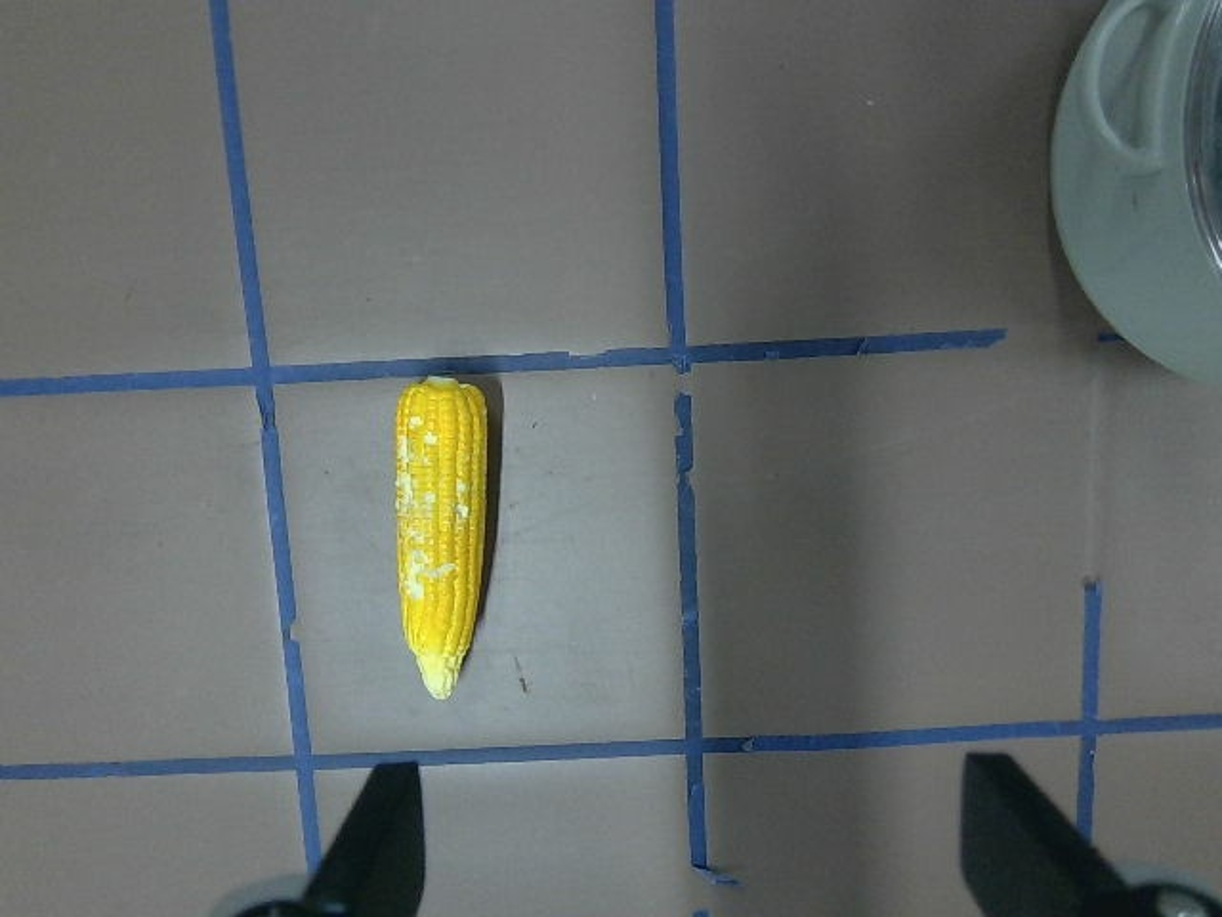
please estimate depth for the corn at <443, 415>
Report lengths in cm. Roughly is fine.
46
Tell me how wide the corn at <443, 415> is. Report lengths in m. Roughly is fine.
0.05
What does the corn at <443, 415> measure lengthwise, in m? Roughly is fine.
0.18
